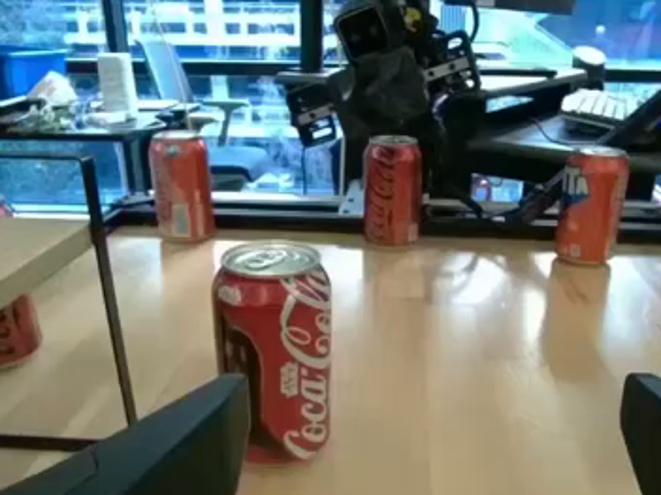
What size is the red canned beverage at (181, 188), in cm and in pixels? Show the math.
Physical size ~ 12.1 cm
Edge pixels: (175, 132), (188, 239)
Apparent size = sqrt((188 - 175)**2 + (239 - 132)**2) = 108 px
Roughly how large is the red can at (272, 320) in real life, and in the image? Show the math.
Physical size ~ 12.7 cm
Edge pixels: (272, 241), (272, 462)
Apparent size = 462 - 241 = 221 px
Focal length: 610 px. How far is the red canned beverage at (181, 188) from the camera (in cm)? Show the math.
Depth = focal length * physical size / apparent size = 610 * 12.1 / 108 = 68.3 cm
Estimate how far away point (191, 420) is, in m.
0.084
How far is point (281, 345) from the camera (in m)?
0.320
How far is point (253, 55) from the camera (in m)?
3.272
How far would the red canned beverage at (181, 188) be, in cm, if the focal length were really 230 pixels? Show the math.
Depth = focal length * physical size / apparent size = 230 * 12.1 / 108 = 25.8 cm
